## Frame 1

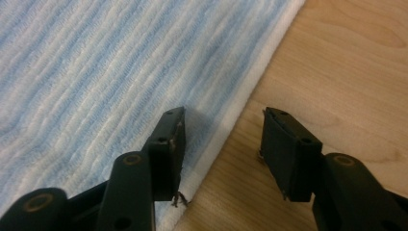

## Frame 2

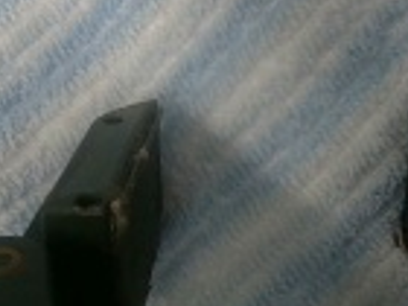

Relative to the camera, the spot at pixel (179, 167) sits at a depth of 10 cm.
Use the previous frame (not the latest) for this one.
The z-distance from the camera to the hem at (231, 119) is 12 cm.
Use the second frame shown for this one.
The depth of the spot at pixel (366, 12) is 10 cm.
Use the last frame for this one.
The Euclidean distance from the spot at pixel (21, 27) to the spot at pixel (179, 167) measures 4 cm.
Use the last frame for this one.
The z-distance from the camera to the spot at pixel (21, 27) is 12 cm.
